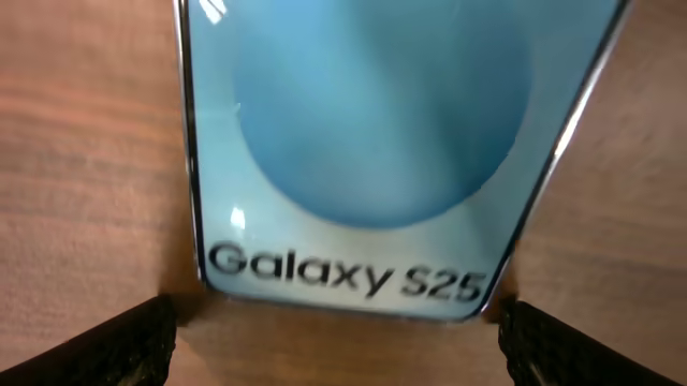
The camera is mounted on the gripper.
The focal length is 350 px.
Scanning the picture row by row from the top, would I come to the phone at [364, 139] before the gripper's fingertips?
yes

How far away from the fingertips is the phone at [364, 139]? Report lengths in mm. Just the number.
51

